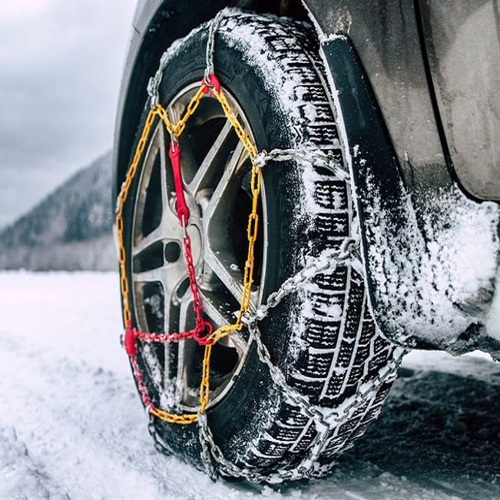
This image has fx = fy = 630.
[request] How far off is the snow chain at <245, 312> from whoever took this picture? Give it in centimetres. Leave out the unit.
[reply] 85.2
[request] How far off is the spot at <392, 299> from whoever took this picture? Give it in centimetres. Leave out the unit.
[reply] 69.7
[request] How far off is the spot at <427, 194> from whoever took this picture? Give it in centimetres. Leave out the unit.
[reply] 67.7
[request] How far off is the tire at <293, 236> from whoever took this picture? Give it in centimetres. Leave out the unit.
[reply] 77.8
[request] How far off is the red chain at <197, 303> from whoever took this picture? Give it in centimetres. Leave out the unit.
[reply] 97.0
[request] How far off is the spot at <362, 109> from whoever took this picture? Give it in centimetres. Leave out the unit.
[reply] 71.9
